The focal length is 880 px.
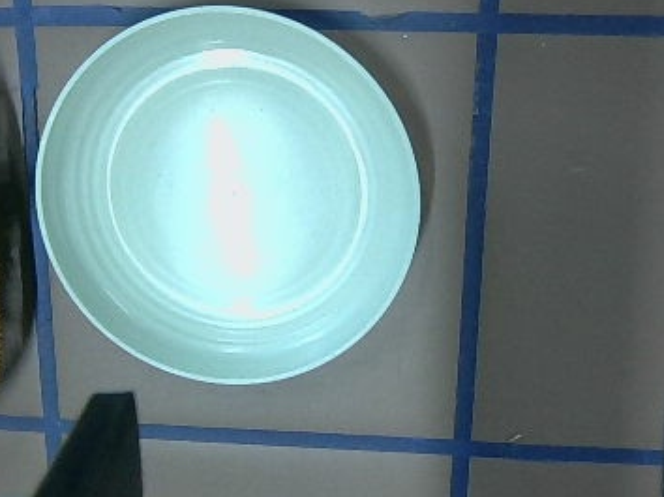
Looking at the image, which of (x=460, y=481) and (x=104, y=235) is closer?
(x=104, y=235)

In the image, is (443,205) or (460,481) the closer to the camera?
(443,205)

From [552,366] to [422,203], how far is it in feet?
0.38

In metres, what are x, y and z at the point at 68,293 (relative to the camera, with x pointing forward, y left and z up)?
(0.494, 0.147, -0.025)

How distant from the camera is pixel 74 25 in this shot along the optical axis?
0.45 m

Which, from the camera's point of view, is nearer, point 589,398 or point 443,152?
point 443,152

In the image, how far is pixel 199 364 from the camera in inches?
18.76

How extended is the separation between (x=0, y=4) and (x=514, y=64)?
266mm

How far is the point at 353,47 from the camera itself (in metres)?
0.44

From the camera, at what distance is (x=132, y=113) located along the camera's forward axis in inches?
17.67

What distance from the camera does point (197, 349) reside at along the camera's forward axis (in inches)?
18.86

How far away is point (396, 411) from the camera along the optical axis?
19.72 inches

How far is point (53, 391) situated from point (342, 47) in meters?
0.26

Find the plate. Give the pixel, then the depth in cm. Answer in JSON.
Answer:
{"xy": [85, 278], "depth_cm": 46.7}

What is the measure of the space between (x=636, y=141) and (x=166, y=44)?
242mm

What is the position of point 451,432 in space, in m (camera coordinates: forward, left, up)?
(0.502, -0.067, -0.104)

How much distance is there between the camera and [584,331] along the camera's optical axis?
1.562 ft

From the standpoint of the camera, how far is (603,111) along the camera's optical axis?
439 mm
